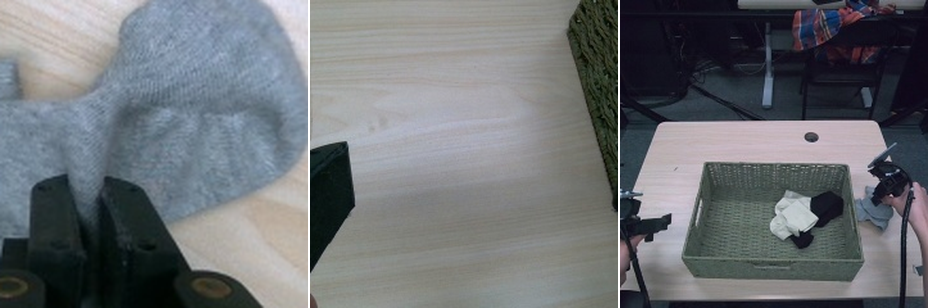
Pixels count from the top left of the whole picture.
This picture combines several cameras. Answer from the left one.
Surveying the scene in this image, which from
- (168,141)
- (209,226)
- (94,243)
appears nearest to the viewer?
(94,243)

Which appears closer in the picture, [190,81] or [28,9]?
[190,81]

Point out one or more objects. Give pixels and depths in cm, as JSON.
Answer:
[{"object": "grey sock", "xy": [41, 132], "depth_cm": 9.8}]

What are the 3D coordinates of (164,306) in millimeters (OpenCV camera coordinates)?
(2, 26, 78)

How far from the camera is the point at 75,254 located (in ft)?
0.24

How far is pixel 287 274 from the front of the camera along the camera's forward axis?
5.92 inches

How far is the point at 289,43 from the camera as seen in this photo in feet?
0.46

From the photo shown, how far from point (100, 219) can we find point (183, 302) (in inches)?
1.18

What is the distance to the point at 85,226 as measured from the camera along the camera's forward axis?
0.313 ft

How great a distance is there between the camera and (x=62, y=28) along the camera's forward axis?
13.1 cm

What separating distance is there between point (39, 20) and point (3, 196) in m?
0.06

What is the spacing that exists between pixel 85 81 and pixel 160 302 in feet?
0.24

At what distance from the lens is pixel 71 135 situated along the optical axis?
0.10 meters

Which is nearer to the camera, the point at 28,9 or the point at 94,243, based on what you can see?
the point at 94,243

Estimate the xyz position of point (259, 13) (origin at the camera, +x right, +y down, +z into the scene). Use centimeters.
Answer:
(2.6, -3.6, 13.1)

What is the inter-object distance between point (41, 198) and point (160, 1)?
0.05m

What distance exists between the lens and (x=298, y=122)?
4.60 inches

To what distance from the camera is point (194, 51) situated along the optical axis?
10.4 cm
